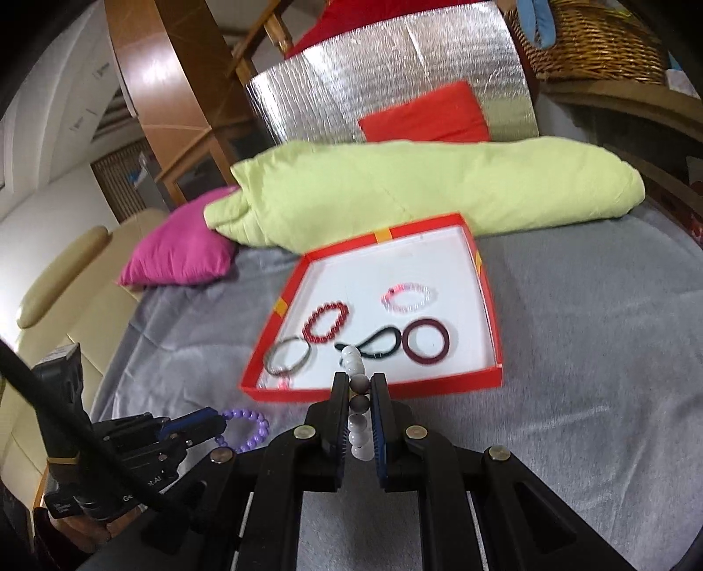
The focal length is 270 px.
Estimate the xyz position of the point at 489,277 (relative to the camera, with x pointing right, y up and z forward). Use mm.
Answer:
(156, 37, 287)

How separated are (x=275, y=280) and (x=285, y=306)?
0.469ft

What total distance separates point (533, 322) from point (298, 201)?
398mm

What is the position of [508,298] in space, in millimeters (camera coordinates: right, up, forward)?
(161, 11, 252)

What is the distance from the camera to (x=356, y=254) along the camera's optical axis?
428 millimetres

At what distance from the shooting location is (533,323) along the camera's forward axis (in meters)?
0.22

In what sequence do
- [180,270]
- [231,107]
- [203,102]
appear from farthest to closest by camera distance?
[231,107]
[203,102]
[180,270]

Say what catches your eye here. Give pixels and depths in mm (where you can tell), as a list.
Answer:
- white bead bracelet [354, 365]
- bedspread [571, 352]: 178 mm
- purple bracelet [251, 428]

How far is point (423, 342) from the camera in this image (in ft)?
0.81

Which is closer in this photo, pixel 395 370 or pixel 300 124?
pixel 395 370

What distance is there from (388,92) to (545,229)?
2.480 feet

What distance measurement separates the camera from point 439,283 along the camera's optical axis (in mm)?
300

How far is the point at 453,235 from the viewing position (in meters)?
0.36

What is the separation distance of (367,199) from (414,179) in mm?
81

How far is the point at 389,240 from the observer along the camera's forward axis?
0.41 m

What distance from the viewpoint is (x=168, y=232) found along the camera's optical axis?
23.00 inches

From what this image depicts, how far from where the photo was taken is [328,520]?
15.8 centimetres

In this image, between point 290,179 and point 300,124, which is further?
point 300,124
